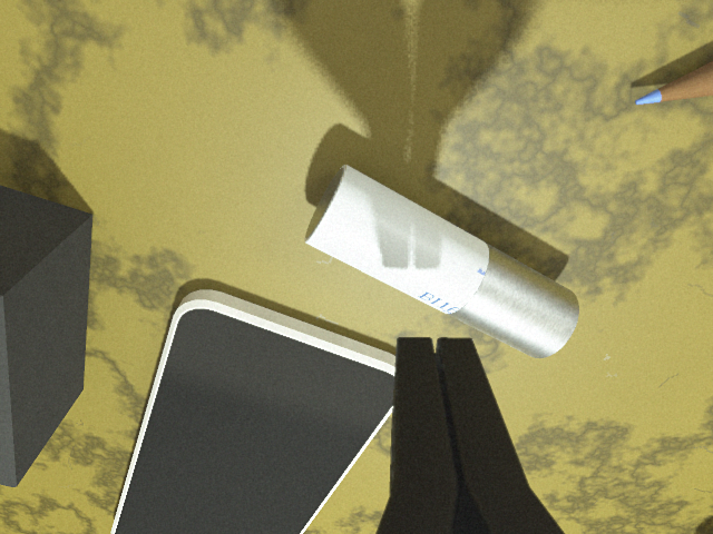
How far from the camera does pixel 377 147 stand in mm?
119

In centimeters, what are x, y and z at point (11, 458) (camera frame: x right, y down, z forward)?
(-9.4, 5.3, 13.2)

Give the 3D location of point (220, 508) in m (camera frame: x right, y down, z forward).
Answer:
(-0.055, 0.098, 0.196)

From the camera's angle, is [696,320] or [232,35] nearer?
[232,35]

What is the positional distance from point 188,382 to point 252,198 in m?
0.07

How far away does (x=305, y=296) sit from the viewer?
0.476ft

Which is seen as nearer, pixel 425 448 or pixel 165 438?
pixel 425 448

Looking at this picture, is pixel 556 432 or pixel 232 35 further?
pixel 556 432

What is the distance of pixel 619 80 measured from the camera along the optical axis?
10.7 centimetres

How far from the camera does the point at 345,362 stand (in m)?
0.15

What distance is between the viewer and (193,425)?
16.8 cm

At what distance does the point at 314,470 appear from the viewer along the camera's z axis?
179 millimetres

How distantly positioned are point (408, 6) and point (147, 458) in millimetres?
173

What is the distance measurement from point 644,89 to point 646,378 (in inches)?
3.72

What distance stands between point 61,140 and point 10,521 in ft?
0.67

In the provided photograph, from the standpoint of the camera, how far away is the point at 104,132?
0.394 ft

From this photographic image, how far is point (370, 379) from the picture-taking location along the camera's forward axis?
0.496ft
